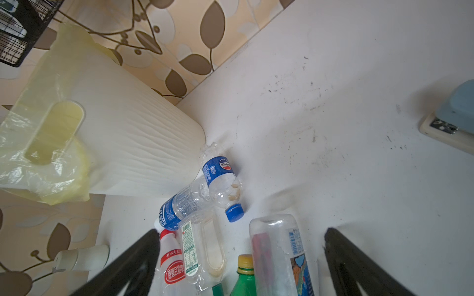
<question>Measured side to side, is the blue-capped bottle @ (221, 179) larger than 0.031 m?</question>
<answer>yes</answer>
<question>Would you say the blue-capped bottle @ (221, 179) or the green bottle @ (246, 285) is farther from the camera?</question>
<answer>The blue-capped bottle is more distant.</answer>
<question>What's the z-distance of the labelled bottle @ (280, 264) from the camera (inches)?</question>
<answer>About 8.1 in.</answer>
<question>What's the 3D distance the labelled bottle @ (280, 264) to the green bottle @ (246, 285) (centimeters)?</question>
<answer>6.8 cm or so.</answer>
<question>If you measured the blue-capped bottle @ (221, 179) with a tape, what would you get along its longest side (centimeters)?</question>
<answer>That's around 15.4 cm.</answer>
